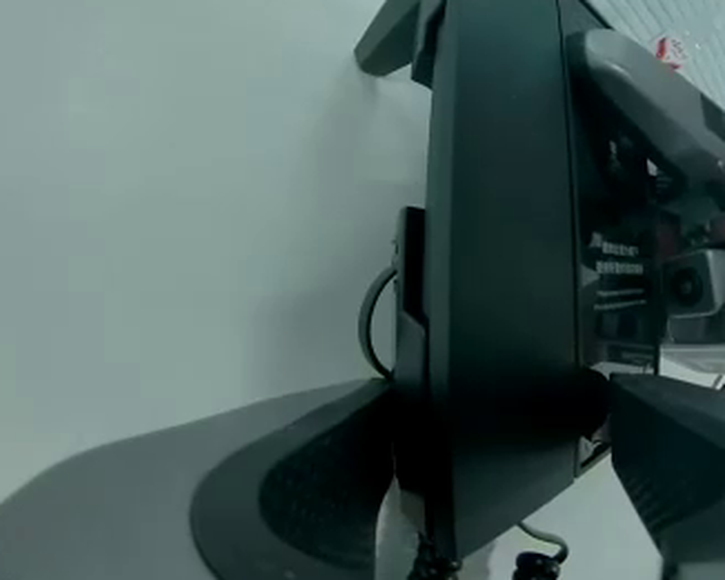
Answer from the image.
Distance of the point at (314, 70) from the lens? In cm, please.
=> 16.2 cm.
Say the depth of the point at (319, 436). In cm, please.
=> Close to 8.1 cm.
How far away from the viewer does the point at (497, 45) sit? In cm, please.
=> Roughly 8.2 cm.
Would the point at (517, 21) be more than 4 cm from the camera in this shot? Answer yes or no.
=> yes
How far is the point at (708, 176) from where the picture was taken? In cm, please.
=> Depth: 8.1 cm.
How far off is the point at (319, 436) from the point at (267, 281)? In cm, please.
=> My estimate is 6.8 cm.
